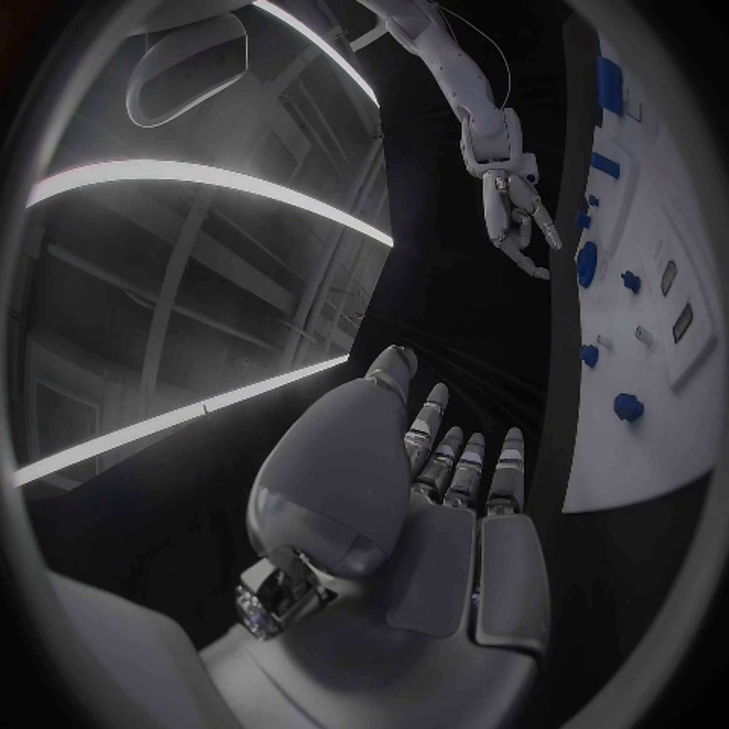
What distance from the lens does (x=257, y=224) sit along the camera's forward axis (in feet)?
5.694

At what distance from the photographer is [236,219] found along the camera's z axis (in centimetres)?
157.3

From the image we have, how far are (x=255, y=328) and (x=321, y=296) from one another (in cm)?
78.7

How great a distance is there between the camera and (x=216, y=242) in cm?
147.8

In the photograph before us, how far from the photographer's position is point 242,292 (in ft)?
6.001

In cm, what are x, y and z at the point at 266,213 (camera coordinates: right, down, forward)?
(-105.5, -125.8, 175.3)

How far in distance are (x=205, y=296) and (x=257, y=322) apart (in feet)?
1.978

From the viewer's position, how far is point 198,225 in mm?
1255

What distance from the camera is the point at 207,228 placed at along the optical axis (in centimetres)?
141.2

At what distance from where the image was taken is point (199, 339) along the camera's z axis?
1696 mm

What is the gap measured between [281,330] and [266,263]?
0.637 meters

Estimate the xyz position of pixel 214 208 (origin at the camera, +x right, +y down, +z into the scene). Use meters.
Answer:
(-1.438, -1.174, 1.394)

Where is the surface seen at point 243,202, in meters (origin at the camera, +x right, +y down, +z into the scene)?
(-1.225, -1.279, 1.561)

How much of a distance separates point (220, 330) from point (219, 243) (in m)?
0.709

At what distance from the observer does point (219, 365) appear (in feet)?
6.294

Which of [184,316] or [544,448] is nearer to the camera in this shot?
[544,448]

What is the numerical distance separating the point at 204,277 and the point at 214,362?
74.5cm

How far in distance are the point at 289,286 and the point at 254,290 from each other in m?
0.422

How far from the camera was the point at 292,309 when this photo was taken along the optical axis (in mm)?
2246
